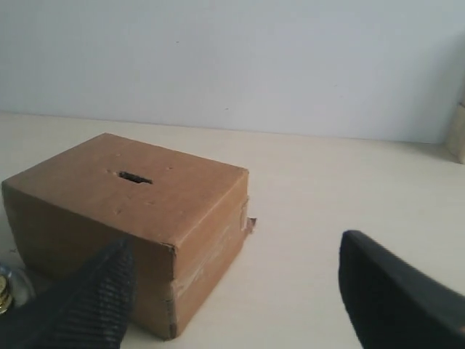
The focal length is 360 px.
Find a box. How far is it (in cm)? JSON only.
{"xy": [131, 218], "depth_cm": 28.9}
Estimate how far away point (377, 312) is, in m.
0.093
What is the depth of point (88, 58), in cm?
68.0
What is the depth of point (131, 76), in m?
0.684
